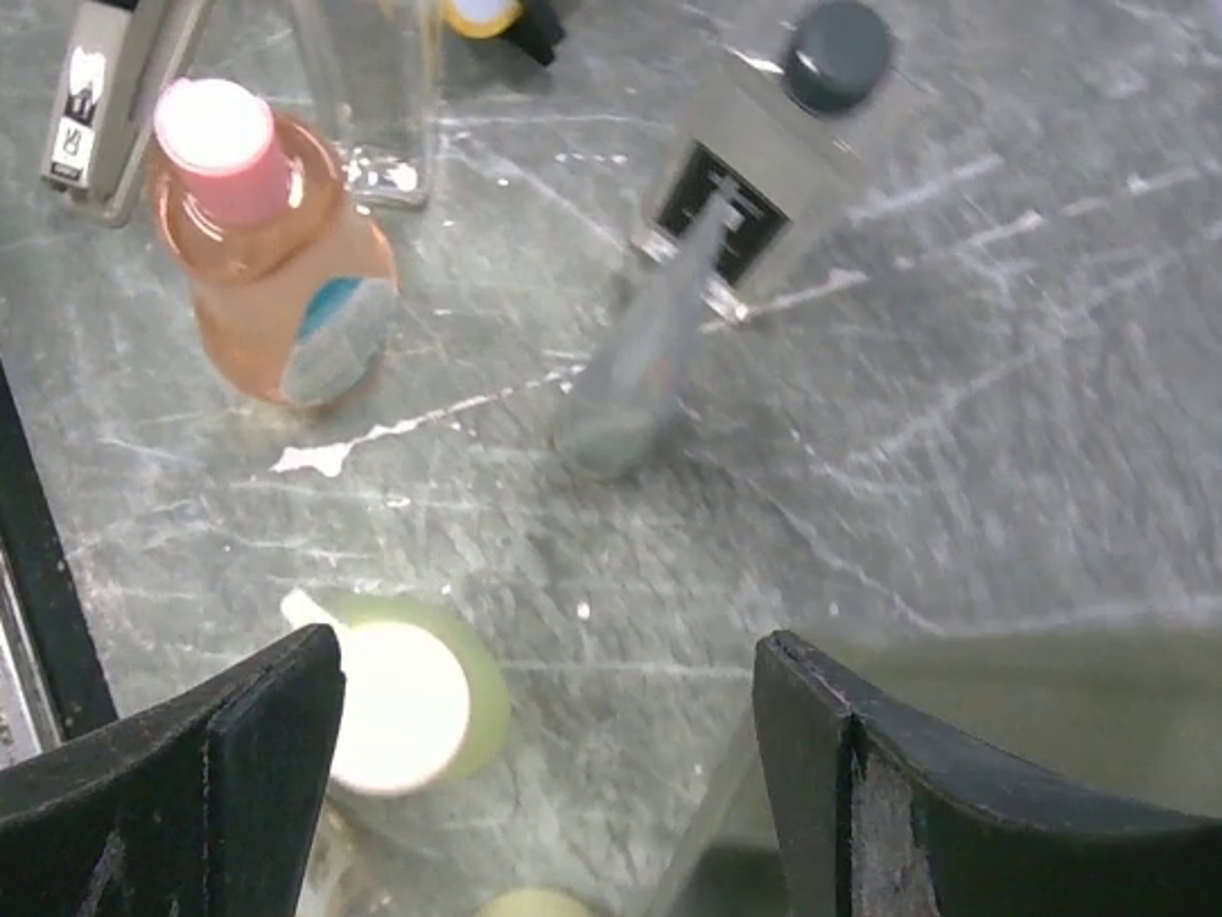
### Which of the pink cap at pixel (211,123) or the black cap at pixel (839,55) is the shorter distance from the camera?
pink cap

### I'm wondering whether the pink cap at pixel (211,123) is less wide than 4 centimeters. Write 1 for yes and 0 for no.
1

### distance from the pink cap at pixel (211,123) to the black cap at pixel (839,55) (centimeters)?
20.0

